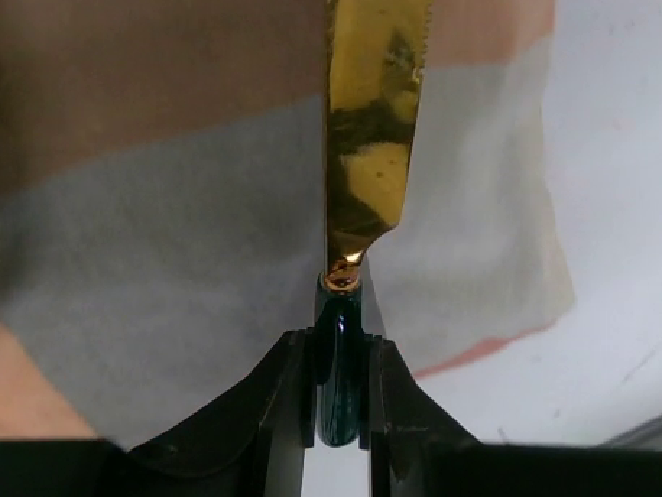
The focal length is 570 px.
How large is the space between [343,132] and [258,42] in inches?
1.85

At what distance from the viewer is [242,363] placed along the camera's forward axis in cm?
18.9

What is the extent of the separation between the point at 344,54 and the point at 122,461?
0.074m

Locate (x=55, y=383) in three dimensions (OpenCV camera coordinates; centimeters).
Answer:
(-8.1, 4.0, 16.8)

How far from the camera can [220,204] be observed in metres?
0.153

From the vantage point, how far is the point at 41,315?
0.154m

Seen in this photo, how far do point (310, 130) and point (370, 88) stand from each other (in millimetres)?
56

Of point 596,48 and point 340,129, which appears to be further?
point 596,48

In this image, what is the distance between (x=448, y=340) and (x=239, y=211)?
0.332 ft

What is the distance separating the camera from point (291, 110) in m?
0.145

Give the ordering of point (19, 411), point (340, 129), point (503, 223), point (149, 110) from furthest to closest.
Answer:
1. point (503, 223)
2. point (19, 411)
3. point (149, 110)
4. point (340, 129)

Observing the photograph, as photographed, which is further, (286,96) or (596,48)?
(596,48)

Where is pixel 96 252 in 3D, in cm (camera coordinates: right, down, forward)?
(-6.0, 0.1, 14.9)

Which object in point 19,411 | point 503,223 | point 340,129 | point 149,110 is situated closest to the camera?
point 340,129

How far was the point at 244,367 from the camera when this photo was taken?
0.191 m

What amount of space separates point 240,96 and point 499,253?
10.7 centimetres

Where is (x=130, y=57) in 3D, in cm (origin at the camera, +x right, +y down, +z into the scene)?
(-4.3, -4.1, 12.7)

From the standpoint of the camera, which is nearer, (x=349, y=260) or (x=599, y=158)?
(x=349, y=260)

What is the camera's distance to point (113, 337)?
0.545 ft

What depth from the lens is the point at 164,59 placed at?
13.0 cm

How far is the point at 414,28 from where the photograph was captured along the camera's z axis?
8.9cm

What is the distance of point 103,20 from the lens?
0.122 meters

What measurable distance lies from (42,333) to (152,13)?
0.294 ft
